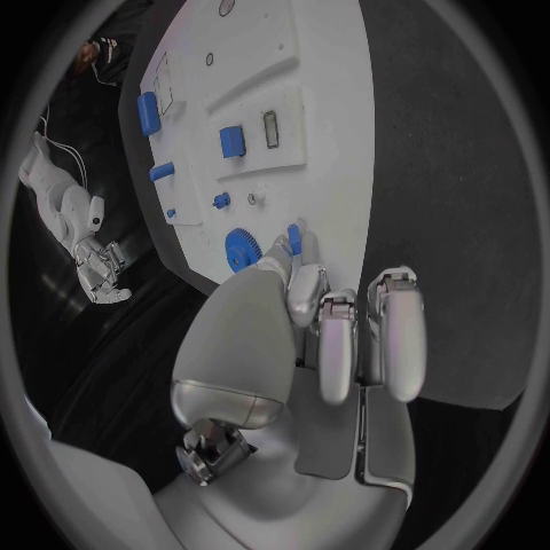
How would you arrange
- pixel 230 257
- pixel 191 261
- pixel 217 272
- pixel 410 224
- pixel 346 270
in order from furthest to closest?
pixel 191 261 > pixel 217 272 > pixel 230 257 > pixel 346 270 > pixel 410 224

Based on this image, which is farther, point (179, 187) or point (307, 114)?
point (179, 187)

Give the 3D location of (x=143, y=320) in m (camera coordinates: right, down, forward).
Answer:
(-0.812, 0.213, 0.720)

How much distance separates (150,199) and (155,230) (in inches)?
4.26

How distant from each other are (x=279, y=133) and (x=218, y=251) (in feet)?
0.600

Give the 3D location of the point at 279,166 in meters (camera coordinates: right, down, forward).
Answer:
(0.000, -0.077, 0.125)

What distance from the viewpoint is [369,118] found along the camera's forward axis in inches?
2.88

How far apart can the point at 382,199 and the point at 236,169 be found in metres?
0.135

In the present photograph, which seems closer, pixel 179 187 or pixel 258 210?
pixel 258 210

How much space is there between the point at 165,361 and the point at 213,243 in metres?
0.644

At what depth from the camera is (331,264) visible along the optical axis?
0.471ft

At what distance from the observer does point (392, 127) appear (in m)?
0.069

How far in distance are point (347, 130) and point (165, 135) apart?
0.283 metres

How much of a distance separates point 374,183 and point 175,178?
0.267m

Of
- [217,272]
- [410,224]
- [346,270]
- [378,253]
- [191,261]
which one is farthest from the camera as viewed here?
[191,261]

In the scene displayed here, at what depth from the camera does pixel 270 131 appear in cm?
10.5

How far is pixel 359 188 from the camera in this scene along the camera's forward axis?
100 mm

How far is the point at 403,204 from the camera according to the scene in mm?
88

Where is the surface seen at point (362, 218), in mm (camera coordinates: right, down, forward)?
(66, -37, 110)

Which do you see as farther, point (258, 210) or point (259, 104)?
point (258, 210)

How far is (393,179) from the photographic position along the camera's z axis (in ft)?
0.279

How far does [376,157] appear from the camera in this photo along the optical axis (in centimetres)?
8.4

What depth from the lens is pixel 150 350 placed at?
0.600m
